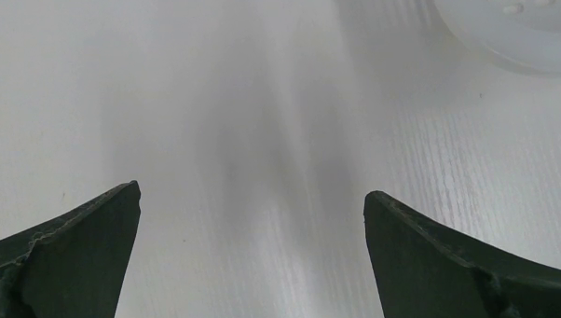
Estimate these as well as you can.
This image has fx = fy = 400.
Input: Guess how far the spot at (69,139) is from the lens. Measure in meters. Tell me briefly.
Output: Seen from the camera, the spot at (69,139) lies at a depth of 0.265 m.
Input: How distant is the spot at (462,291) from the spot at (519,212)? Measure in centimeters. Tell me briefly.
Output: From the spot at (519,212) to the spot at (462,291) it is 17.1 cm.
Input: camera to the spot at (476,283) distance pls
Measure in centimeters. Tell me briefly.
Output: The z-distance from the camera to the spot at (476,283) is 7.6 cm.
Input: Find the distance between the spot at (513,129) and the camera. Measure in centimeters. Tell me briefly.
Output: In this image, the depth of the spot at (513,129) is roughly 22.5 cm.
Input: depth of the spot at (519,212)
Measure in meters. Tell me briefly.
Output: Looking through the camera, the spot at (519,212) is about 0.224 m away.
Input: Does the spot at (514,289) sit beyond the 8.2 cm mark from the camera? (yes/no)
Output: No.
